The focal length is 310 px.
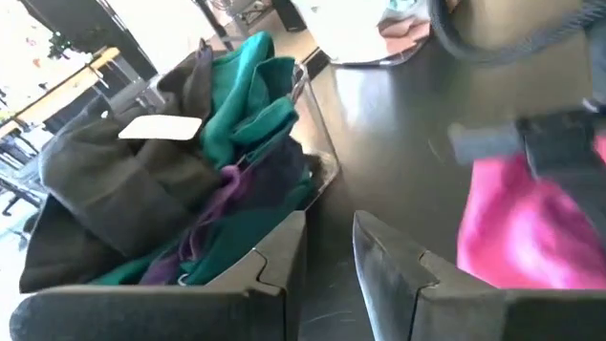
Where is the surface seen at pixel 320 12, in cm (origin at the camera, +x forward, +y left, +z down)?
(40.7, -2.3, -20.7)

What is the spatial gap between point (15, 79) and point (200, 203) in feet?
11.28

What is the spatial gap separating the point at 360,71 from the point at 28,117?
10.751 feet

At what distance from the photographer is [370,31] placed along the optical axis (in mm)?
400

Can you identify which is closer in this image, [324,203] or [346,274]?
[346,274]

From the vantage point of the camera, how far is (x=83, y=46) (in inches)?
112.63

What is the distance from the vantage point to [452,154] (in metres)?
0.26

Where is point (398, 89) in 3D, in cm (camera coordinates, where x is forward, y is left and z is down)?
(36.3, -11.2, -9.5)

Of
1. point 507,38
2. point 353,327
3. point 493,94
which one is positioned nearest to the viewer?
point 353,327

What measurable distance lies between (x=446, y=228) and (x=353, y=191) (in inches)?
3.55

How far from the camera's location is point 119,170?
195 millimetres

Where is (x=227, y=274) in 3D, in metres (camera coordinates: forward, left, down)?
(0.063, 0.016, 0.021)

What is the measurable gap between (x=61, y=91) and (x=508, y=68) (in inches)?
132.79

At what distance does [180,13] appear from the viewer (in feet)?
11.76

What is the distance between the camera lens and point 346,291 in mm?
226

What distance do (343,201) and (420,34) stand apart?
0.26 metres

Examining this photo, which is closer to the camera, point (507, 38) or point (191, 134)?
point (191, 134)

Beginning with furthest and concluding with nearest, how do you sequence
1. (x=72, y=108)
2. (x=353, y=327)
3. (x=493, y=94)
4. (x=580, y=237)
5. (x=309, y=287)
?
(x=72, y=108) → (x=493, y=94) → (x=309, y=287) → (x=353, y=327) → (x=580, y=237)

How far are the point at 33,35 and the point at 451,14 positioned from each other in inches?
136.09

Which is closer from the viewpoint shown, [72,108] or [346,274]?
[346,274]

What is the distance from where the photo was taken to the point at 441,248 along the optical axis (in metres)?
0.21

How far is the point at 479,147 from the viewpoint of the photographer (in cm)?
16.9

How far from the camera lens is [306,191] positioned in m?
0.30
